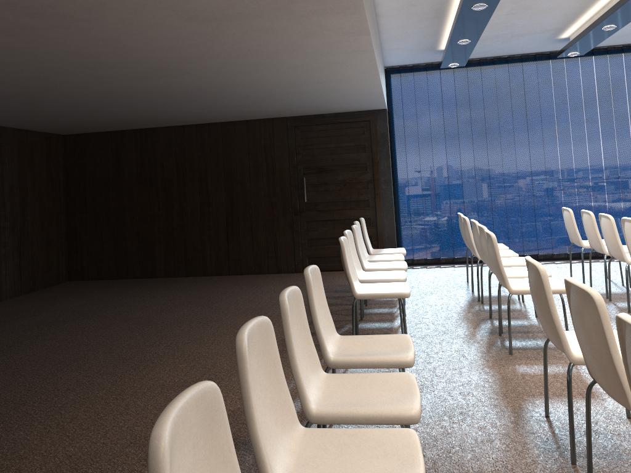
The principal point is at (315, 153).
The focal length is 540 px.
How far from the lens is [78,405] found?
352 centimetres

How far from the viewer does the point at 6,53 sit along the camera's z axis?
4.05 meters

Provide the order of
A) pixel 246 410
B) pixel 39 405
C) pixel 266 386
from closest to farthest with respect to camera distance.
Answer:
pixel 246 410
pixel 266 386
pixel 39 405

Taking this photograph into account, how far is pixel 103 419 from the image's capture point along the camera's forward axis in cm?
327

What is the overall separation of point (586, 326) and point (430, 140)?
651 centimetres

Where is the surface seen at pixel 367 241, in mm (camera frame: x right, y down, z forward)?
(639, 1087, 6623)

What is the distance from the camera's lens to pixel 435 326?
4.89 metres

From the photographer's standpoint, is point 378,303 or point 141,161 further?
point 141,161

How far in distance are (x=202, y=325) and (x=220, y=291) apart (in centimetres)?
180

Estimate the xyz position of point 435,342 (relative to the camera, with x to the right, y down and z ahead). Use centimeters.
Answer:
(98, 155, 441)

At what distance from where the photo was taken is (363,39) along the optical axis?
424 centimetres

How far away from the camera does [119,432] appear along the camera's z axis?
3.08 metres

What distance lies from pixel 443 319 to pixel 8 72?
4.49m

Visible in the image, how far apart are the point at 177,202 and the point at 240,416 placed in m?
5.91

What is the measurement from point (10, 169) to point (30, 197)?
59cm

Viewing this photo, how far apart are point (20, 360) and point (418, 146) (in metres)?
5.96

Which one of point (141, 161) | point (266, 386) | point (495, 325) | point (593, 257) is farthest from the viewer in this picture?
point (141, 161)

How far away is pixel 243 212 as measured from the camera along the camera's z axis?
859 cm

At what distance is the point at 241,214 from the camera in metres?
8.59

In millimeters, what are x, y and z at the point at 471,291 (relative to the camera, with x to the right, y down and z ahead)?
(1822, 1615, 6324)

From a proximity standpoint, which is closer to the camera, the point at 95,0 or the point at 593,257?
the point at 95,0

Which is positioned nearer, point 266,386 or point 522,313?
point 266,386

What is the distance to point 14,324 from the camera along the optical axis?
6.02m
